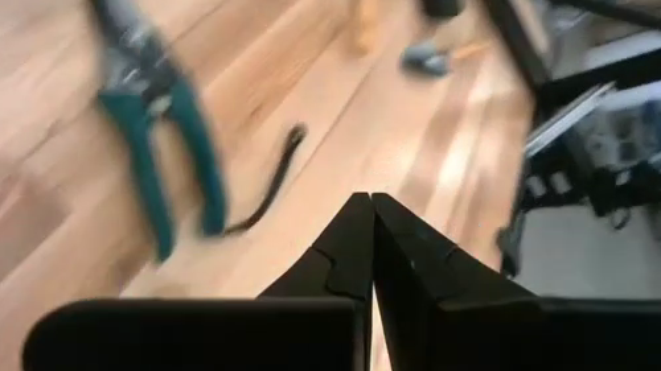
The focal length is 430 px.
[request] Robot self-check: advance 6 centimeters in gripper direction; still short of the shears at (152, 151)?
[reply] Yep
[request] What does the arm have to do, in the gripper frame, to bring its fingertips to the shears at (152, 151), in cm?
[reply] 12 centimeters to the left, then 4 centimeters down, then 14 centimeters forward
